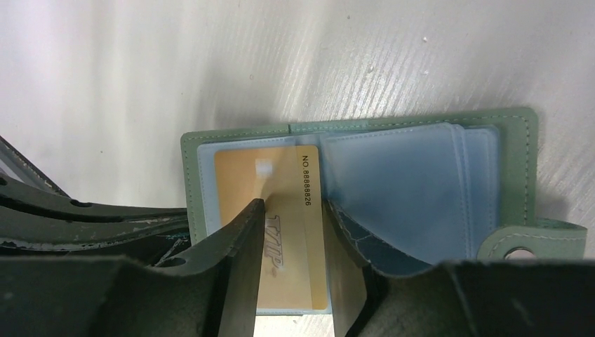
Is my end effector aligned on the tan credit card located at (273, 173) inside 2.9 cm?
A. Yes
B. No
A. Yes
